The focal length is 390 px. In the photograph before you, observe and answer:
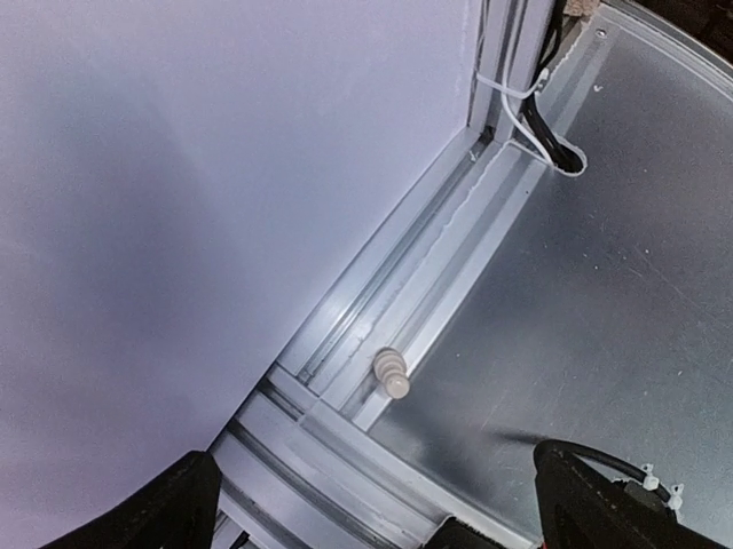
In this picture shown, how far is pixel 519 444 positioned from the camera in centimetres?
17.5

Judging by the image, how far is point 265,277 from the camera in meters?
0.15

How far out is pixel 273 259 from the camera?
0.15 metres

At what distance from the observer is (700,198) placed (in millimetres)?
208

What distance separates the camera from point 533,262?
8.13 inches

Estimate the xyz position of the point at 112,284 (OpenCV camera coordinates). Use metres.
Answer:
(-0.071, 0.003, 0.090)

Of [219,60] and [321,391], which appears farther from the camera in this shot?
[321,391]

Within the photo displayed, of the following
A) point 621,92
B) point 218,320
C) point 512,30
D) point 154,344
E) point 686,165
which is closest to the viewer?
point 154,344

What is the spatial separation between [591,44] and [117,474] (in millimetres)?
444

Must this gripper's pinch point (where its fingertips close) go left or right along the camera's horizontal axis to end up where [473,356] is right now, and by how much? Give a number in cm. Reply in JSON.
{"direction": "right", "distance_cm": 5.0}

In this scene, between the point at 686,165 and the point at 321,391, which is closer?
the point at 321,391

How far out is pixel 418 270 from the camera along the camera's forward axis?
8.35 inches

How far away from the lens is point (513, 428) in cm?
17.8

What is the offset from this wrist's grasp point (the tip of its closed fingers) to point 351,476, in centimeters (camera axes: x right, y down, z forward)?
(-1.2, 4.9, 8.6)

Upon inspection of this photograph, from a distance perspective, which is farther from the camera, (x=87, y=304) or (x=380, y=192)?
(x=380, y=192)

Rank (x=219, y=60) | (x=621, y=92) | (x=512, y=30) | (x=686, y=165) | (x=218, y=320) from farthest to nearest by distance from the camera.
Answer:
(x=621, y=92) > (x=686, y=165) > (x=512, y=30) > (x=218, y=320) > (x=219, y=60)

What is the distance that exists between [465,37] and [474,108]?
0.06m

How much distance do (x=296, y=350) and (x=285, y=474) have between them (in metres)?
0.07

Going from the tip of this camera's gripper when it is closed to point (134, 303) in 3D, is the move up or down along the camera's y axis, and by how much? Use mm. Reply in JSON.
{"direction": "up", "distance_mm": 45}

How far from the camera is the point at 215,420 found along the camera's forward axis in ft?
0.59

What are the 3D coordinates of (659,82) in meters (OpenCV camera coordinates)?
(0.249, -0.164, 0.246)

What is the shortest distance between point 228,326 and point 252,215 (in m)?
0.05

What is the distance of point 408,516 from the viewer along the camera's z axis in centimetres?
16.8

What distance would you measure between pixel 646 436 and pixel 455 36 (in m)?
0.23

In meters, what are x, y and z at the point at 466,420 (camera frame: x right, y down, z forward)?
(0.047, 0.075, 0.183)

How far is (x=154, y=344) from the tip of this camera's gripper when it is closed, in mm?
85

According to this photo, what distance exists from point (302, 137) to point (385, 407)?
13.5cm
